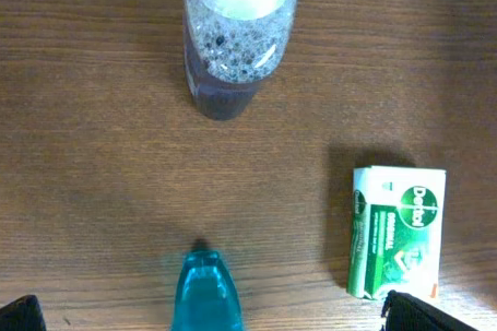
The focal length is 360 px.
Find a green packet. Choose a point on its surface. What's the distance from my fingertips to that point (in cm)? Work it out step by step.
Where the fingertips would meet: at (214, 312), depth ~ 9.5 cm
Green packet: at (398, 192), depth ~ 22.6 cm
Forward = object depth - fingertip depth = 22.6 - 9.5 = 13.1 cm
Right of the fingertips ~ 11.6 cm
Down from the fingertips ~ -3.0 cm
Total distance = sqrt(forward**2 + right**2 + down**2) = sqrt(13.1**2 + 11.6**2 + (-3.0)**2) = 17.8 cm
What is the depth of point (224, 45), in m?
0.13
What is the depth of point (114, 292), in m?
0.24
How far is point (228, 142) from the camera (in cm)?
24.6
